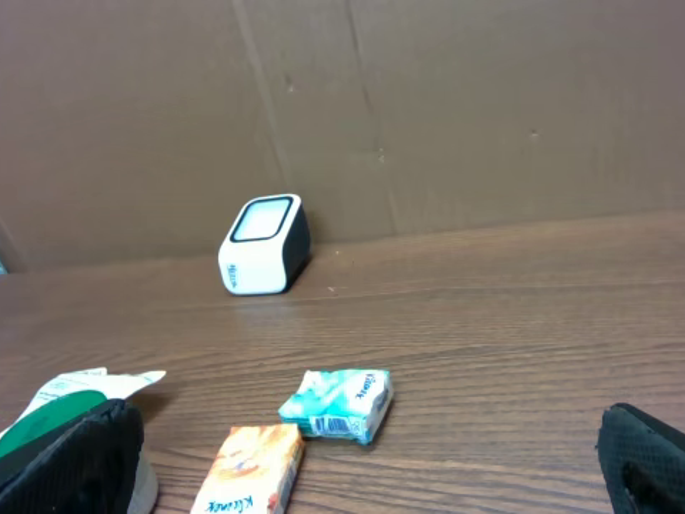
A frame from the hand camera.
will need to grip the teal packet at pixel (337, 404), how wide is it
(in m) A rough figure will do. approx. 0.05 m
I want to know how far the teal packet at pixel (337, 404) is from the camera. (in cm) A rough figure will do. approx. 32 cm
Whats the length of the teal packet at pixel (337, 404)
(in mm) approx. 70 mm
